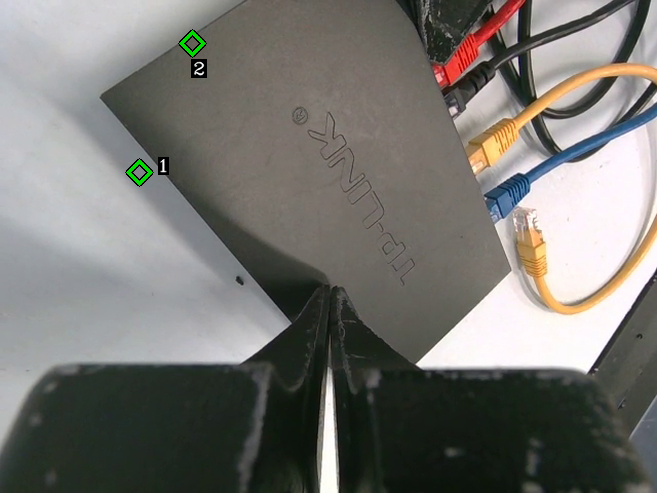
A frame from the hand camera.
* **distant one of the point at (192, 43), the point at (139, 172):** point at (139, 172)
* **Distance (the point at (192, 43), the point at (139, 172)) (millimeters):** 47
